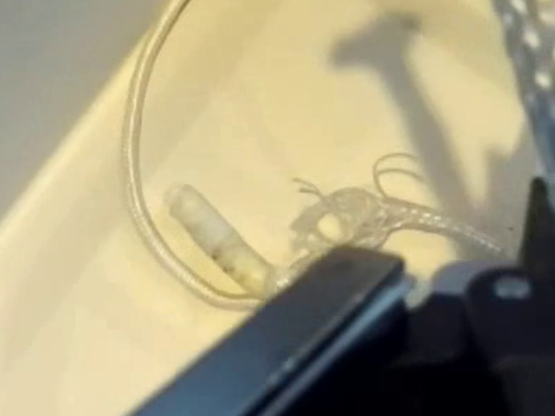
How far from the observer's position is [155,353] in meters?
0.427

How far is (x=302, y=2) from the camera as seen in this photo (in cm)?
44.4

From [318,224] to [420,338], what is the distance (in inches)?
11.83

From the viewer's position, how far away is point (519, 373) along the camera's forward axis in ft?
0.340

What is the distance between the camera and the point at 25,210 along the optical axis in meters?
0.441

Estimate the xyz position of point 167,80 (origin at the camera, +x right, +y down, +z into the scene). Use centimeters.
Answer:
(-4.5, -5.4, 44.4)

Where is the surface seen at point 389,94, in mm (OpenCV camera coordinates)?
(48, -48, 434)

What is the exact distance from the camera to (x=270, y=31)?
0.443 meters

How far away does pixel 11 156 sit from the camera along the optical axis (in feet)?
1.354

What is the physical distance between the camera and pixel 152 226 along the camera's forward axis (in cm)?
43.4

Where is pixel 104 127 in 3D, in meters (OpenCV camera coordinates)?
(-0.071, -0.034, 0.443)

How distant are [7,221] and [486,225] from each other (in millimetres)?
195

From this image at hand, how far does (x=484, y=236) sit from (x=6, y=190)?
192 mm

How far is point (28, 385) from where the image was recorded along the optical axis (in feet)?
1.411

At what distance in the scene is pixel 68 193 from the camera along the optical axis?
0.440 metres

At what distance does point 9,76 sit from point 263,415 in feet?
0.968
